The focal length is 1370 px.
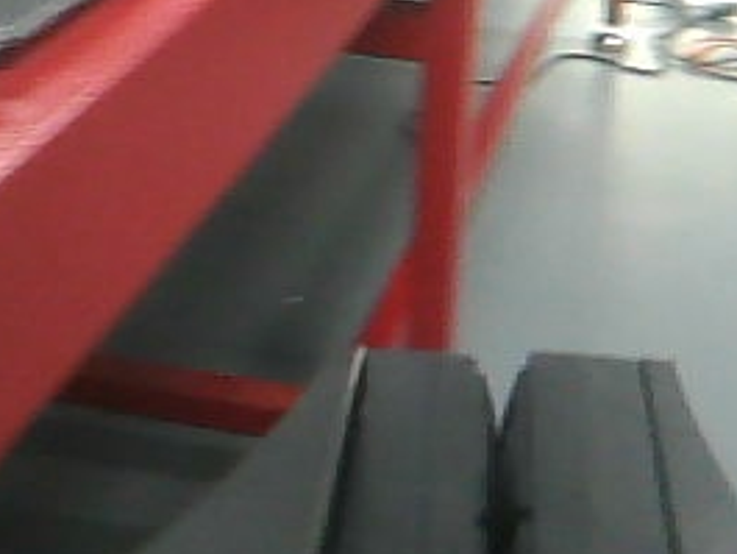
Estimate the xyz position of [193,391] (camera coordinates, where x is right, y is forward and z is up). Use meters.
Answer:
(-0.183, 1.486, -0.118)

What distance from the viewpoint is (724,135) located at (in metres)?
2.160

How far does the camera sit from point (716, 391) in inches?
63.13

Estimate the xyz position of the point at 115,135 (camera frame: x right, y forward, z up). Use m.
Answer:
(-0.080, 0.444, 0.046)

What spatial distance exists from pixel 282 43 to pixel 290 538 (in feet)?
1.753

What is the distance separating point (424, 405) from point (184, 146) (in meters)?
0.401

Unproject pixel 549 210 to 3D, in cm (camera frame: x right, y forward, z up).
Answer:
(25.8, 195.6, 9.5)

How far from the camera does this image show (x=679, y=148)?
6.956 feet

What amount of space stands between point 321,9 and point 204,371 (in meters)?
0.861

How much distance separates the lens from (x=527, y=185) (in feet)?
6.629

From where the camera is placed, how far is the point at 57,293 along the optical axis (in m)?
0.430

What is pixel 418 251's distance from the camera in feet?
4.053

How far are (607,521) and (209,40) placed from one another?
43.5cm

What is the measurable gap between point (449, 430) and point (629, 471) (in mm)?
16

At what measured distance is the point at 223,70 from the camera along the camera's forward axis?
1.750 feet

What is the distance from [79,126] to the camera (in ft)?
1.382

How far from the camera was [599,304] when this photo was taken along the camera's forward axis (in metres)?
1.753
